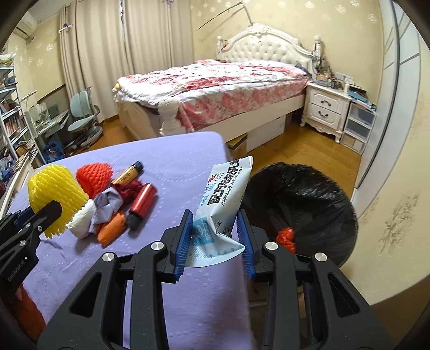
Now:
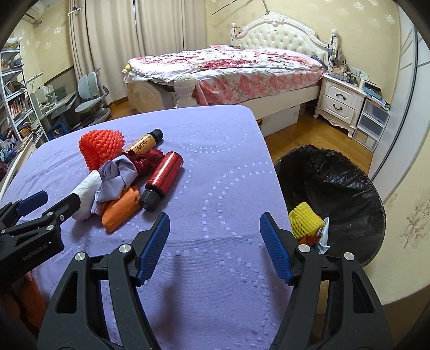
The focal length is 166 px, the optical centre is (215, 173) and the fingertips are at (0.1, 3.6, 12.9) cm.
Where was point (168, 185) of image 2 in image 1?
[145, 211]
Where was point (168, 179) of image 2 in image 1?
[145, 206]
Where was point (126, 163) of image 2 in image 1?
[113, 194]
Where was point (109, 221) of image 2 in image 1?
[103, 238]
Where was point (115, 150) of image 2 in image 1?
[105, 180]
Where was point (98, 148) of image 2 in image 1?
[91, 180]
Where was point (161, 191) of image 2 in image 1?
[140, 215]
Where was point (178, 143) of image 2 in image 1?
[155, 173]
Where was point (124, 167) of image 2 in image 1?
[112, 197]
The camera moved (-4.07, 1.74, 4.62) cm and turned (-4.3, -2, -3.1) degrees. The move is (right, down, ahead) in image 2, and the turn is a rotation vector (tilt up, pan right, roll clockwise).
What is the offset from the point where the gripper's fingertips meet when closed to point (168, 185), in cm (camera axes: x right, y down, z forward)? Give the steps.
Same point in image 1: (145, 211)
Lens distortion: too large to triangulate
Estimated depth ≈ 16.9 cm
Right of the camera = (x - centre x) × depth / focal length = (168 - 215) × 16.9 / 166 = -4.8 cm
Down from the camera = (y - centre y) × depth / focal length = (185 - 173) × 16.9 / 166 = 1.2 cm
Offset = (right, down, depth) - fingertips = (-4.8, 1.2, 16.9) - (0.1, 3.6, 12.9) = (-4.9, -2.4, 4.0) cm
Between the fingers? no
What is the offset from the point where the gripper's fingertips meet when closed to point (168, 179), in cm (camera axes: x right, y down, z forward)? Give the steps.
Same point in image 1: (145, 206)
Lens distortion: too large to triangulate
Estimated depth ≈ 17.0 cm
Right of the camera ≈ -5.0 cm
Down from the camera ≈ 0.6 cm
Offset = (right, down, depth) - fingertips = (-5.0, 0.6, 17.0) - (0.1, 3.6, 12.9) = (-5.1, -3.0, 4.1) cm
Between the fingers? no
